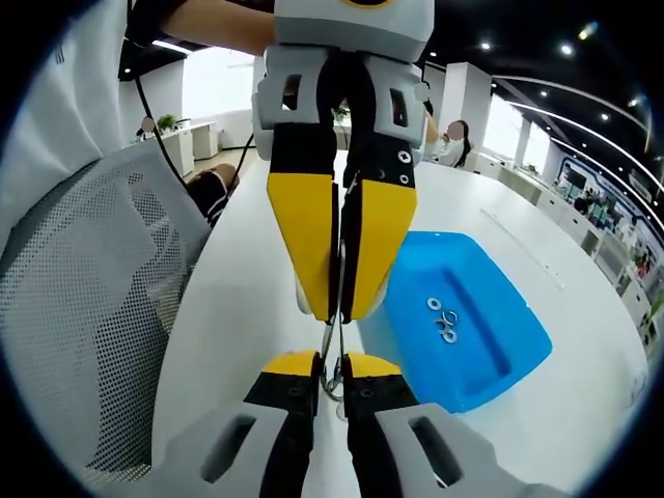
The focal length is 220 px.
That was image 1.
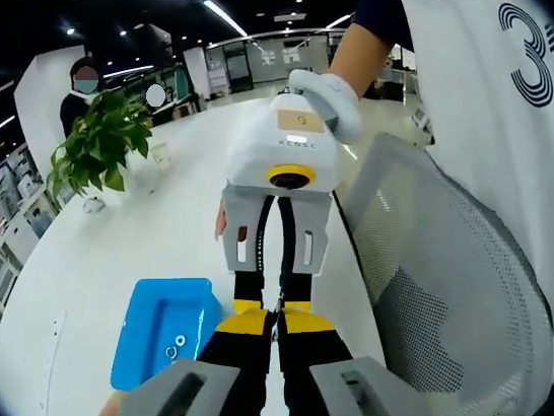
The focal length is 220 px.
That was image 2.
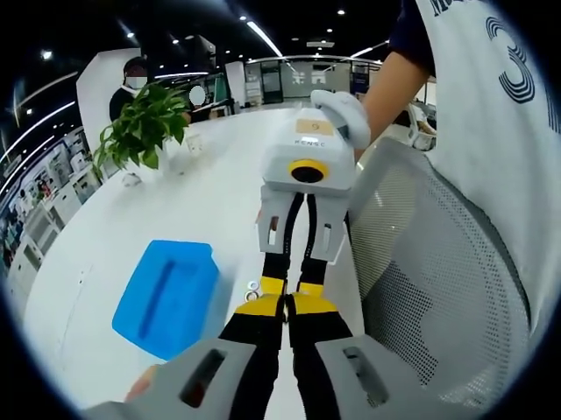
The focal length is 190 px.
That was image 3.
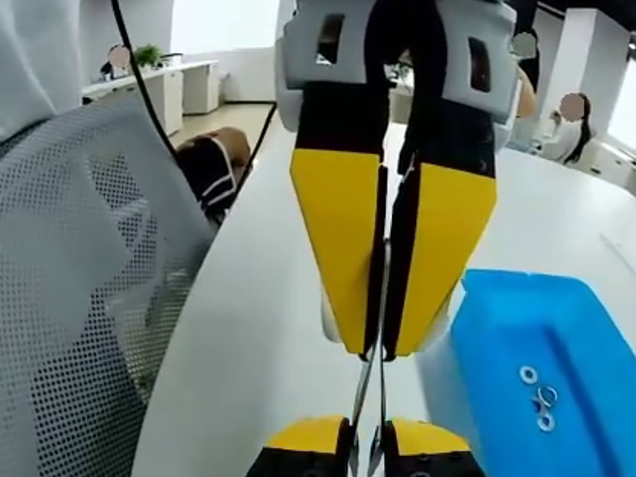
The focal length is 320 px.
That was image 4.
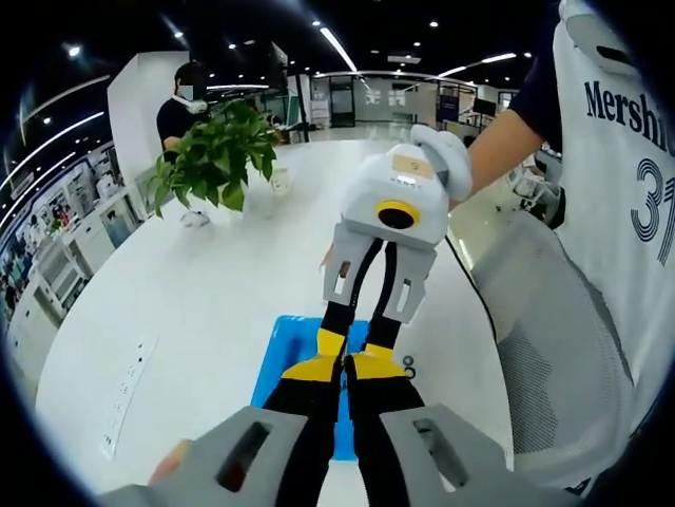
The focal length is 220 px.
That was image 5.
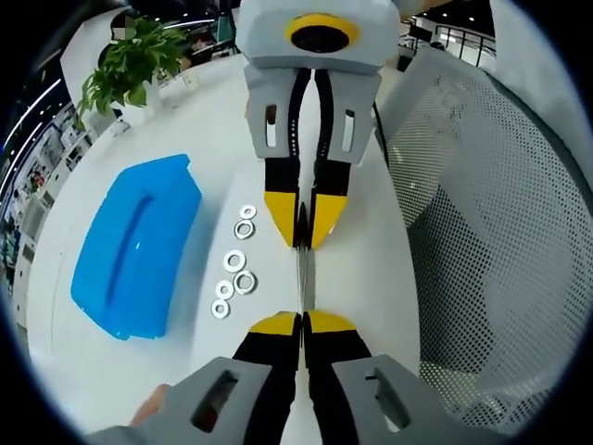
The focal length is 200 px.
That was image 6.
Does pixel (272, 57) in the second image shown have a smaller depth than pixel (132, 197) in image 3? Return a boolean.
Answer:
False
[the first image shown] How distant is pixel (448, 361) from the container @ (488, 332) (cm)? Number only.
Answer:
6.4
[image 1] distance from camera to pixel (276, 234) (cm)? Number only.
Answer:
27.7
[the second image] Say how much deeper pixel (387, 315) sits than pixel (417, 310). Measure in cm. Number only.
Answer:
3.4
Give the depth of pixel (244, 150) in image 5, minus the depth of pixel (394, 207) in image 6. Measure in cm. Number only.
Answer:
28.1
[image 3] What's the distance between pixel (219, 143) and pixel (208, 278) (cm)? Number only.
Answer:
72.9
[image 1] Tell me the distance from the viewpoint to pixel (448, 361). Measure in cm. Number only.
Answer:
15.1
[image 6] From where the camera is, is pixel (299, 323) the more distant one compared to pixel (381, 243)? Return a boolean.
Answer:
False
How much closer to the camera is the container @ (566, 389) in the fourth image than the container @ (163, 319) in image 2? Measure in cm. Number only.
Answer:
8.5
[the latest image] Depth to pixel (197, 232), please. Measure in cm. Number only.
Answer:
16.8
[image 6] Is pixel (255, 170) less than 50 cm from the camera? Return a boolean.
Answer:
True
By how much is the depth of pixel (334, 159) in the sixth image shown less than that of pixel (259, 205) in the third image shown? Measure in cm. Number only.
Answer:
27.0
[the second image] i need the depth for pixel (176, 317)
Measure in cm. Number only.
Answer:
25.2
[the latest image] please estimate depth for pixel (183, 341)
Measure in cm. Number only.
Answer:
11.3
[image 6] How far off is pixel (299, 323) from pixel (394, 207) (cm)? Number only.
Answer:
13.3
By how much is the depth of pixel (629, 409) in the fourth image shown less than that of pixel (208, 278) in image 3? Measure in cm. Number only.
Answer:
10.8
